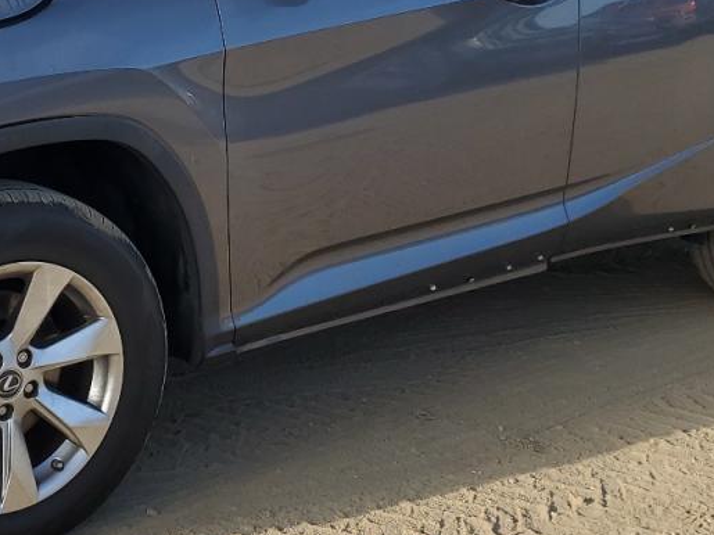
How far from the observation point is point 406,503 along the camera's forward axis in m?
3.38

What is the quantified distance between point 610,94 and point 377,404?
1.06m

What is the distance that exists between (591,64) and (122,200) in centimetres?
142

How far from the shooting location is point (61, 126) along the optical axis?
9.20ft

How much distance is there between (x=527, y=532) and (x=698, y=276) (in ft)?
6.59

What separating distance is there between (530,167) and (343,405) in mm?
819

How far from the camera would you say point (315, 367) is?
4.11 metres

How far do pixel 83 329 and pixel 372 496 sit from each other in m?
0.89

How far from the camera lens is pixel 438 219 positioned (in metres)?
3.62

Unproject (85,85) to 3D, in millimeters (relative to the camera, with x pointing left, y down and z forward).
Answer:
(561, -376, 2818)

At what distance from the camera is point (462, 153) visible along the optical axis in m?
3.59

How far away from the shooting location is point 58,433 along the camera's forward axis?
2955 millimetres

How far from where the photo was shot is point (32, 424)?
2945 mm

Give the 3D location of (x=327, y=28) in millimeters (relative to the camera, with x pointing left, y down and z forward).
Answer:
(66, -557, 3224)

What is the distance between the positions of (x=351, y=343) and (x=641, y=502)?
1122 mm

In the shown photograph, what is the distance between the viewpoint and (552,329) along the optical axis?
4566 mm

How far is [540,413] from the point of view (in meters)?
3.94

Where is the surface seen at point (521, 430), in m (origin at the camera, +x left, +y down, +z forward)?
(-0.42, 0.42, 3.82)

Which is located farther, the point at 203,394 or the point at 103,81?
the point at 203,394

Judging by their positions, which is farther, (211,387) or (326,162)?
(211,387)

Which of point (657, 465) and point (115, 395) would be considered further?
point (657, 465)
